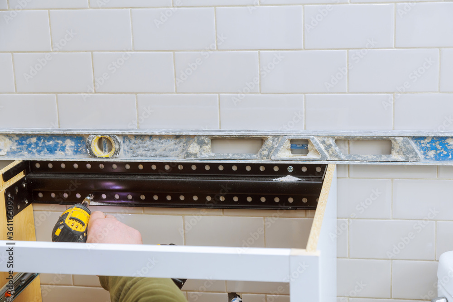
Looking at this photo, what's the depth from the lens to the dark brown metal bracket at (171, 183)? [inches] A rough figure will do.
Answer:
49 in
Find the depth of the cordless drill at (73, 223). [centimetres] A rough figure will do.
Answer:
111 cm
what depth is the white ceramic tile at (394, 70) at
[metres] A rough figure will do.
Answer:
1.15 m
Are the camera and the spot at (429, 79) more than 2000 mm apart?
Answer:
No
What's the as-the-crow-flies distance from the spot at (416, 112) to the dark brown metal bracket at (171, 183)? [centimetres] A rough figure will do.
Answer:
45 cm
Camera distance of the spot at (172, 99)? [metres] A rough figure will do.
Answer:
1.23 m
